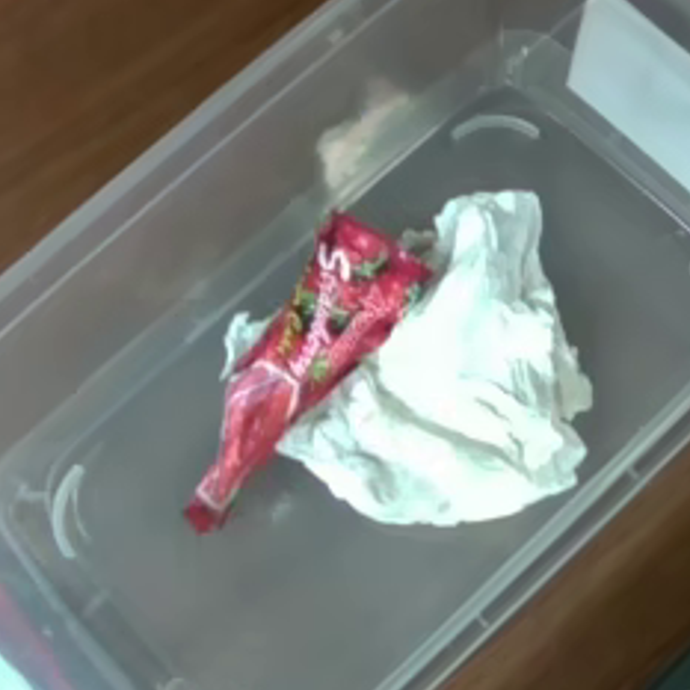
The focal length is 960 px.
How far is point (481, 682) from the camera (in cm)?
37.9
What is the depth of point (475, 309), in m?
0.369
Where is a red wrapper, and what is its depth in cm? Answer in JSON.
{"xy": [359, 285], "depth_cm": 38.0}
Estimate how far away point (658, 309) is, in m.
0.413
